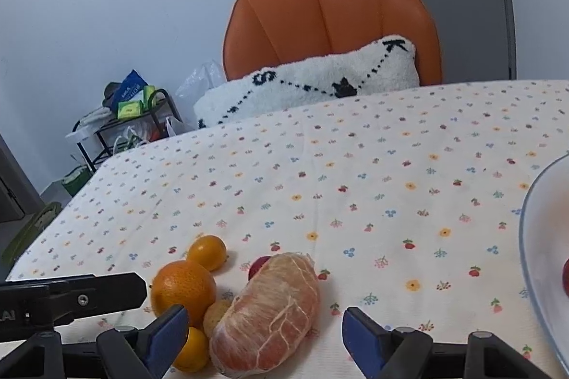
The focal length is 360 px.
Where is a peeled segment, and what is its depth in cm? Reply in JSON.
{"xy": [272, 315], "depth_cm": 16.8}
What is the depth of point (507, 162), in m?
0.23
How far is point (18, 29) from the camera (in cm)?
163.9
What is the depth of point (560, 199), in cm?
15.2
